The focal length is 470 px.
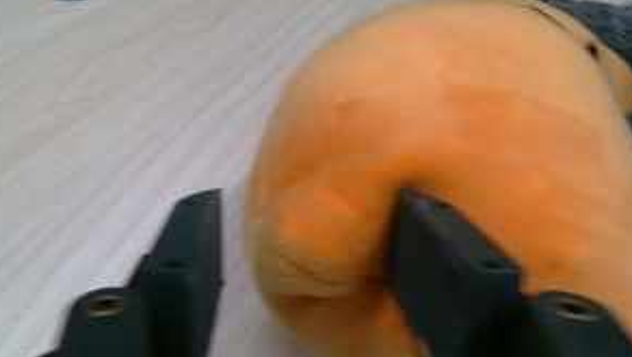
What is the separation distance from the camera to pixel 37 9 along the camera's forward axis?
0.935 feet

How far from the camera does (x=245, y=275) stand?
0.612 feet

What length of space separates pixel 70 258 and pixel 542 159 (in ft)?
0.554

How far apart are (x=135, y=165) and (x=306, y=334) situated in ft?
0.461

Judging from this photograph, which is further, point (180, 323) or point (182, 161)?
point (182, 161)

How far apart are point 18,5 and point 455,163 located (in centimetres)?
30.6

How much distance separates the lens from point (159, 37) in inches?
11.03

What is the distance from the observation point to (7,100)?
0.759 feet

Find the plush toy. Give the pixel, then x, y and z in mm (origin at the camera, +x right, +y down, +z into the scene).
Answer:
[483, 141], at (33, -7, 97)

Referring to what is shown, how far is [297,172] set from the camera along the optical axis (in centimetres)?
10.3

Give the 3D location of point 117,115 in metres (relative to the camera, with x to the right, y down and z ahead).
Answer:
(-0.102, -0.032, 0.234)

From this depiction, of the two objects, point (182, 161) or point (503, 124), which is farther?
point (182, 161)

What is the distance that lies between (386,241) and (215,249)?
0.115 ft

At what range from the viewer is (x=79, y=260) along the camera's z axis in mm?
180

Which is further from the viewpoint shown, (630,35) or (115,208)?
(630,35)

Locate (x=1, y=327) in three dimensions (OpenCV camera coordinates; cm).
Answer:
(-11.5, 5.5, 15.8)

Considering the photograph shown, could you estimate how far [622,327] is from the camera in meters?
0.067

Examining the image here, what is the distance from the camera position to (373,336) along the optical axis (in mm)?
99
